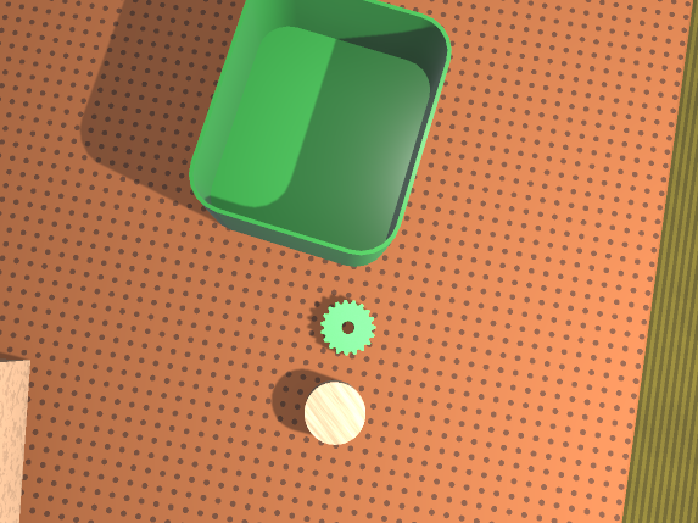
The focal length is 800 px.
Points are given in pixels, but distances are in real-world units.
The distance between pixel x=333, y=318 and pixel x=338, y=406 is 5.0 centimeters.
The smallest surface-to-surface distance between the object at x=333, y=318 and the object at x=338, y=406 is 1.5 centimeters.
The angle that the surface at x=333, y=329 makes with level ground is 0°.
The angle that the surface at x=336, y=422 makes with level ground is 0°.
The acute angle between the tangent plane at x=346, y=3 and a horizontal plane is 90°.
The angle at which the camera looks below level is 84°.
